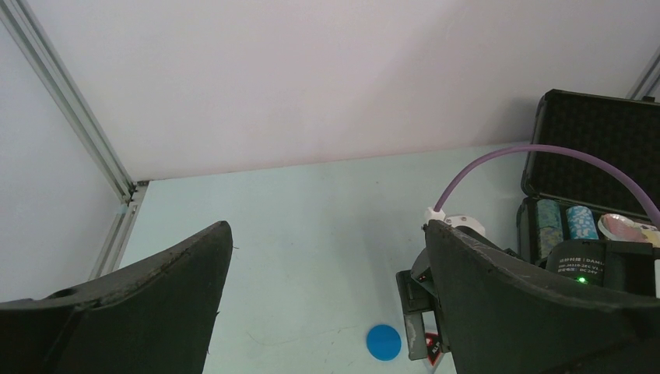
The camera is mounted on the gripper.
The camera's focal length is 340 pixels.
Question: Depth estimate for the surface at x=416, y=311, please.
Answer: The surface at x=416, y=311 sits about 38.7 cm away.

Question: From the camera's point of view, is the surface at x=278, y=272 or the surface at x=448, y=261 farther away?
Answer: It's the surface at x=278, y=272.

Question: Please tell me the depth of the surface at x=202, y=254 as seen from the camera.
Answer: 11.5 cm from the camera.

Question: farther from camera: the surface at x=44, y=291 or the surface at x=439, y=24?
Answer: The farther one is the surface at x=439, y=24.

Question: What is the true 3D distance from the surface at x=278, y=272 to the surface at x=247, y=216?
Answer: Somewhere around 14.7 cm.

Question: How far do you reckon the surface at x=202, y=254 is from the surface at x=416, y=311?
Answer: They're about 32.9 cm apart.

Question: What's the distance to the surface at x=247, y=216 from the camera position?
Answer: Approximately 66.4 cm.

